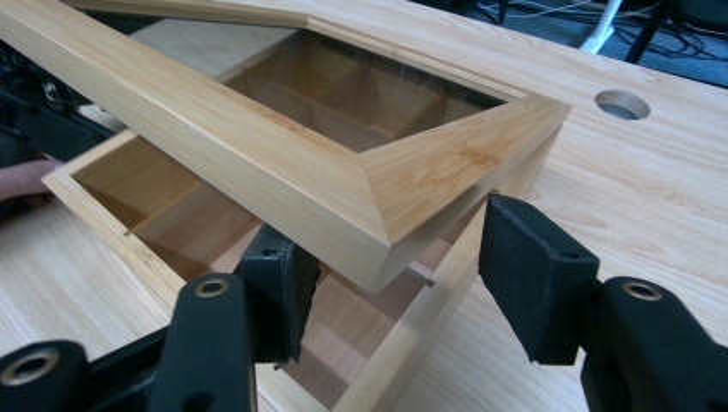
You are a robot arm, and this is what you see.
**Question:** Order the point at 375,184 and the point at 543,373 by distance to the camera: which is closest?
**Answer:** point at 375,184

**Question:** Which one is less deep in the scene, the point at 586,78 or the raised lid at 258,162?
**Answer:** raised lid at 258,162

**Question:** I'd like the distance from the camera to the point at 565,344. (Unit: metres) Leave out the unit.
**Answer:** 0.075

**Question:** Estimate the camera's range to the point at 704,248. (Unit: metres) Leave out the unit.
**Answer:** 0.264

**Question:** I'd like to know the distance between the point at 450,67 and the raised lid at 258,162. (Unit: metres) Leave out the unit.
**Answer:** 0.222

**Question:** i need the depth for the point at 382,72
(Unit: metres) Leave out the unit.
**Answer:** 0.297

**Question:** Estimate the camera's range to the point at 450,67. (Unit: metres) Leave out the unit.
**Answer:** 0.268

